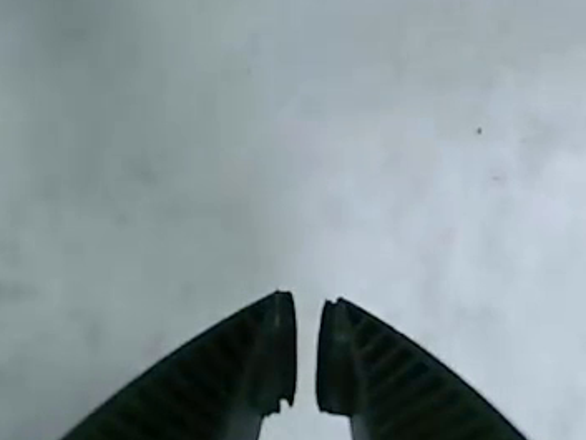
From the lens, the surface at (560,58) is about 18 cm away.
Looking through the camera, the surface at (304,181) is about 18 cm away.
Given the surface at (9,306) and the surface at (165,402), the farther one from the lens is the surface at (9,306).
